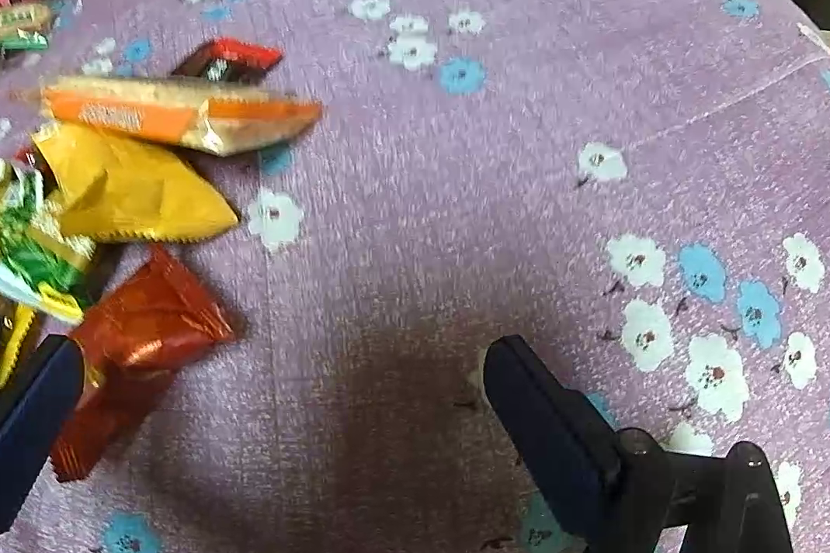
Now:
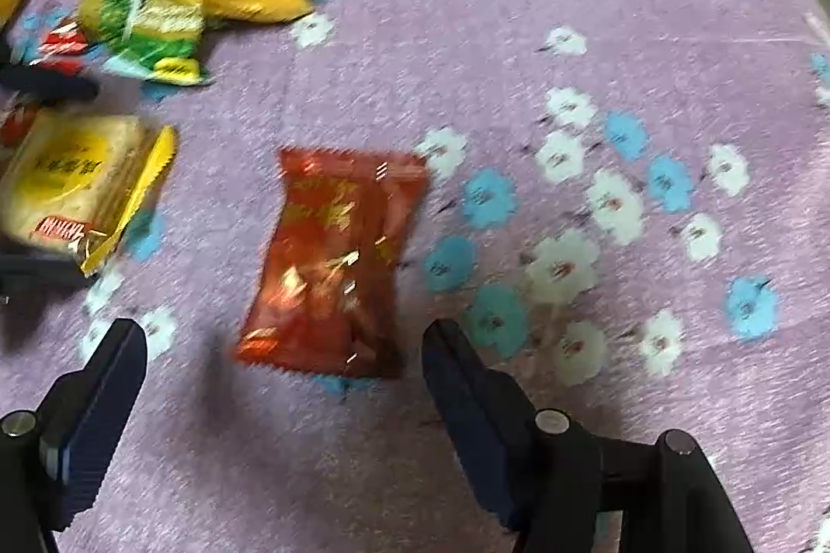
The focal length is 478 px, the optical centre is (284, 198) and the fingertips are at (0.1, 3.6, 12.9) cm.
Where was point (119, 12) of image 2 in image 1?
[20, 228]
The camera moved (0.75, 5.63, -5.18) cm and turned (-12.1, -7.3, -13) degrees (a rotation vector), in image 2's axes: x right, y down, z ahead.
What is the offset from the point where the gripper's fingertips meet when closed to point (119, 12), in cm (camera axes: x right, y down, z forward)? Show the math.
Match in image 1: (20, 228)
Lens distortion: too large to triangulate
Depth by eye ≈ 24.9 cm
Right of the camera ≈ -9.5 cm
Down from the camera ≈ -10.7 cm
Offset = (right, down, depth) - fingertips = (-9.5, -10.7, 24.9) - (0.1, 3.6, 12.9) = (-9.6, -14.3, 12.0) cm
Between the fingers? no
